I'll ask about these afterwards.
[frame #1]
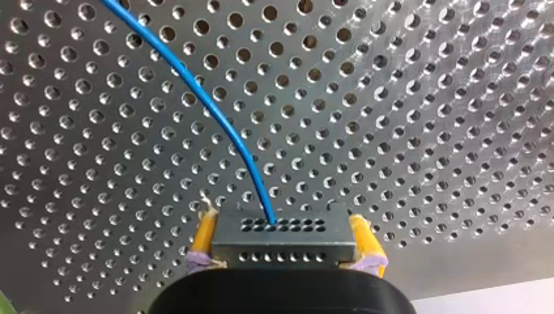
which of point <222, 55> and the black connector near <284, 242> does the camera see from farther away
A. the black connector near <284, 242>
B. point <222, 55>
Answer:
B
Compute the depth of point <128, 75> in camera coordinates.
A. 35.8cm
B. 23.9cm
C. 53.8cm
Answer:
B
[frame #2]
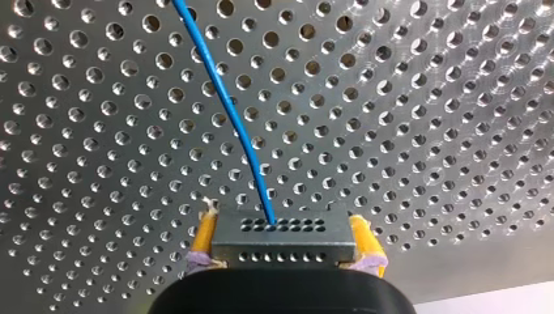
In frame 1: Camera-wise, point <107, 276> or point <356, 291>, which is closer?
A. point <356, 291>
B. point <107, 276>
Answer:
A
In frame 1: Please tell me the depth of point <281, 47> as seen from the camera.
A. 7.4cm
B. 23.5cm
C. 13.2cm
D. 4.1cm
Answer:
B
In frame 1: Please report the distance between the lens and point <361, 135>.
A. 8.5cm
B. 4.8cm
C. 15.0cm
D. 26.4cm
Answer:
D
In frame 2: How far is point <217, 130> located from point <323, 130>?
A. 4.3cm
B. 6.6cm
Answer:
B
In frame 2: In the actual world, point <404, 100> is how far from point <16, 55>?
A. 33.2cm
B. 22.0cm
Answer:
B
